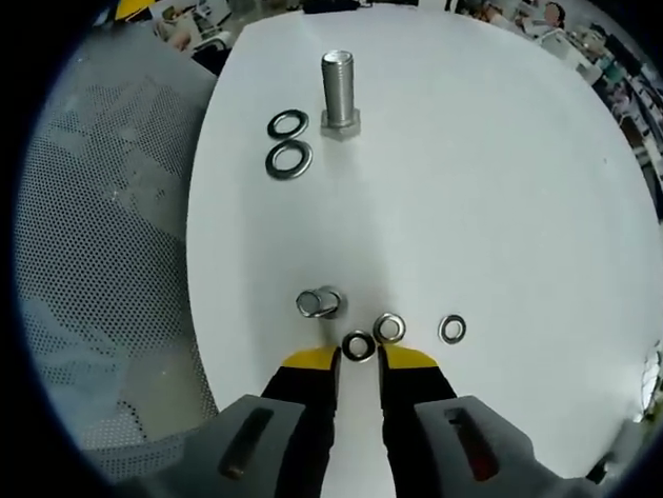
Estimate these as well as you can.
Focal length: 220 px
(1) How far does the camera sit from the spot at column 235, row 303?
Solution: It's 13.9 centimeters away.
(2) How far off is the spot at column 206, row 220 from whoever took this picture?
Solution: The spot at column 206, row 220 sits about 15.5 centimeters away.
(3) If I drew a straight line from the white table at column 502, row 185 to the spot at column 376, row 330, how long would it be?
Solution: Best guess: 15.3 centimeters.
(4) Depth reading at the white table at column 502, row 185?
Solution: That's 13.9 centimeters.
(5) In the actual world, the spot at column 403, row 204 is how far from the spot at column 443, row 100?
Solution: Straight line: 13.2 centimeters.
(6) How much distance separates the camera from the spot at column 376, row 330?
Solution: Close to 12.6 centimeters.
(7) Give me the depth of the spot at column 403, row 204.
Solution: The depth is 14.2 centimeters.
